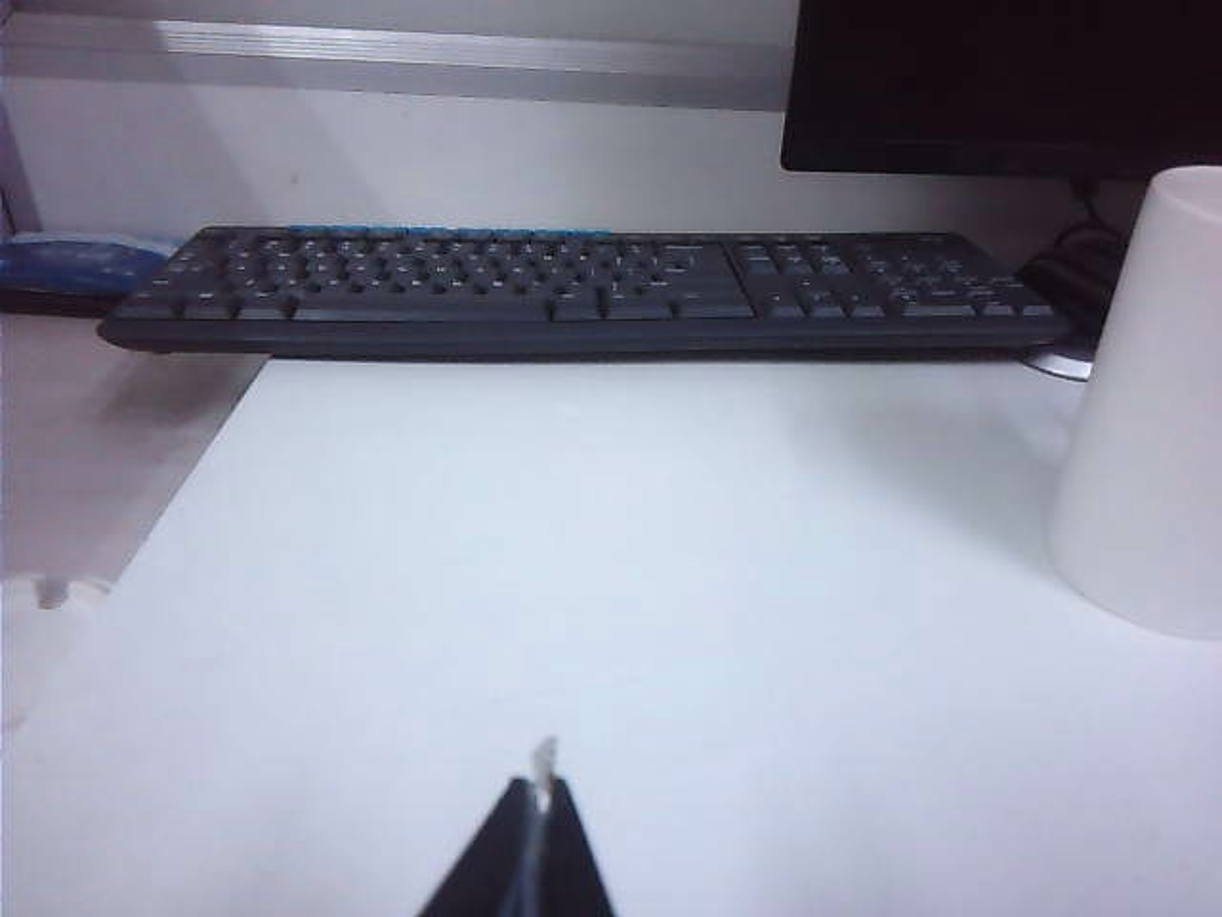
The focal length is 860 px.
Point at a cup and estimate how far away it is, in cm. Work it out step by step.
Location: (1150, 409)
Edges: (1135, 222), (1135, 623)
Size in the image = 623 − 222 = 401 px
Physical size ≈ 12.1 cm
Depth = focal length × physical size ÷ size in the image = 860 × 12.1 ÷ 401 = 26.0 cm
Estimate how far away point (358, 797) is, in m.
0.21
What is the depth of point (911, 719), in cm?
23.5
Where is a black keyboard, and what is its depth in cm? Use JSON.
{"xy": [575, 291], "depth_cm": 41.9}
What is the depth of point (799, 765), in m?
0.22
